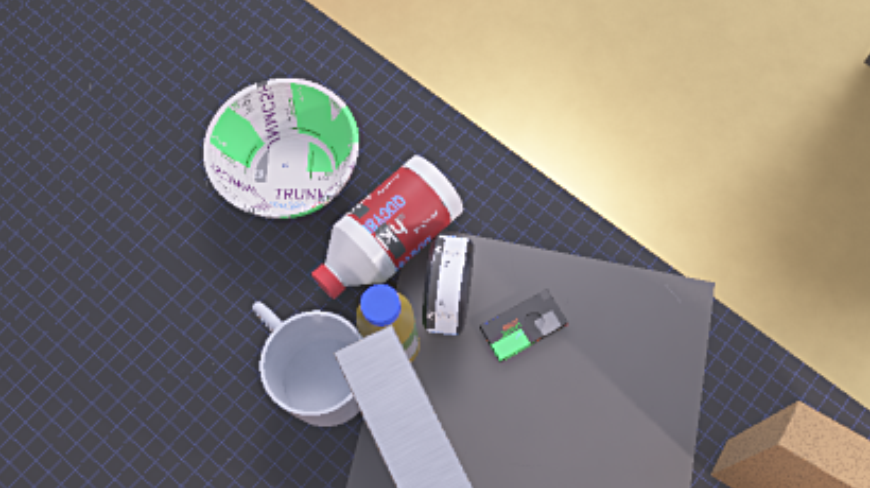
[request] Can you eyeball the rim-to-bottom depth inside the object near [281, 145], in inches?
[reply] 2 in
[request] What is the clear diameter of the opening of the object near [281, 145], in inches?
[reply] 5 in
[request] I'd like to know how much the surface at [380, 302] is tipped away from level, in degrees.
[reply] 0 degrees
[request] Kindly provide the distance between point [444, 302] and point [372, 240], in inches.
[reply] 3 in
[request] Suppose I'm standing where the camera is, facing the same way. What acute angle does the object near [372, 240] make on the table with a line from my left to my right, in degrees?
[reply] 44 degrees
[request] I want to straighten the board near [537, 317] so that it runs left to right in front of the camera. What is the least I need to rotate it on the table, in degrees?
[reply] 29 degrees
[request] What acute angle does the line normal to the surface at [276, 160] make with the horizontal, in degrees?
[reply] 89 degrees
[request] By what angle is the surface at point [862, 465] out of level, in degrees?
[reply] 0 degrees
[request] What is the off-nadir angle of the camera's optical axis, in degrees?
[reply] 22 degrees
